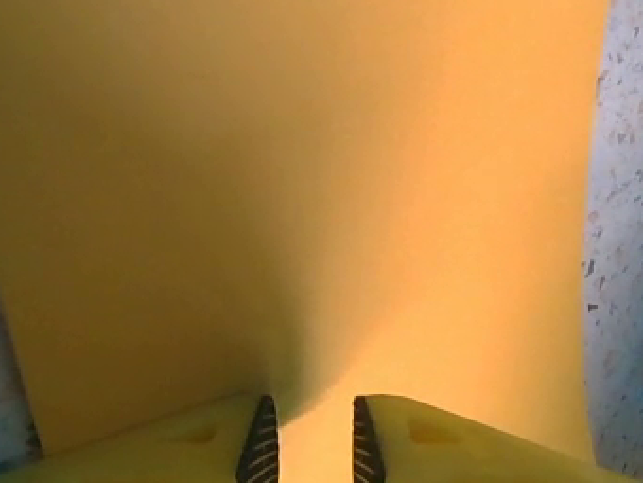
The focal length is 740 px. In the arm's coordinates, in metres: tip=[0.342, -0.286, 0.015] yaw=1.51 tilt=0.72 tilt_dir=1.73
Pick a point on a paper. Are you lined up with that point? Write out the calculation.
Paper: pixel (273, 150)
Spot straight below the gripper: (299, 421)
Offset right in the picture ≈ -0.005 m
Offset up in the picture ≈ 0.039 m
Picture right, in the arm's axes = (cos(yaw), sin(yaw)) = (cos(1.51), sin(1.51)) = (0.061, 0.998)
Picture up, in the arm's axes = (-sin(yaw), cos(yaw)) = (-0.998, 0.061)
Move = offset right · picture right + offset up · picture up = -0.005 · (0.061, 0.998) + 0.039 · (-0.998, 0.061) = (-0.039, -0.003) m
Target = tip + move = (0.342, -0.286) + (-0.039, -0.003) = (0.303, -0.289) m
Length of the move = √((-0.039)² + (-0.003)²) = 0.039 m
Lined up (within 0.02 m)? 0.039 ≥ 0.02, so no
